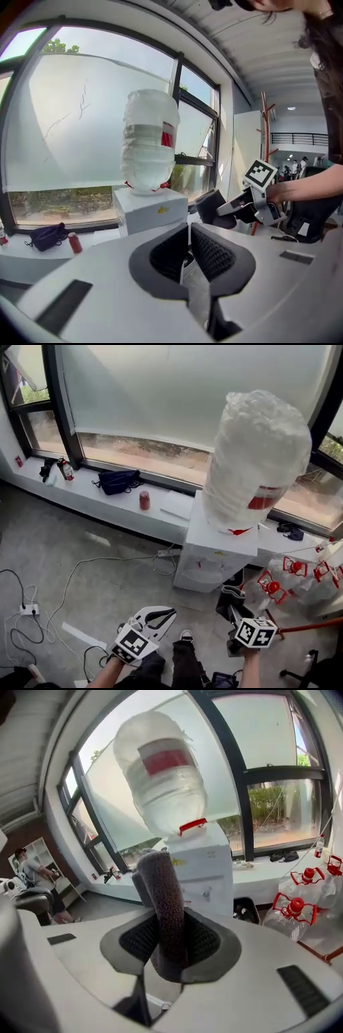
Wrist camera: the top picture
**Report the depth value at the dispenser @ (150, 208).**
Approximately 37.2 cm.

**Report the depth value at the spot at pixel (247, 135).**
Approximately 113.7 cm.

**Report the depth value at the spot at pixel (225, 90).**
Approximately 136.6 cm.

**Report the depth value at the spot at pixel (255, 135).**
Approximately 105.9 cm.

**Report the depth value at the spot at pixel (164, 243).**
Approximately 6.9 cm.

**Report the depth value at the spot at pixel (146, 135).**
Approximately 38.7 cm.

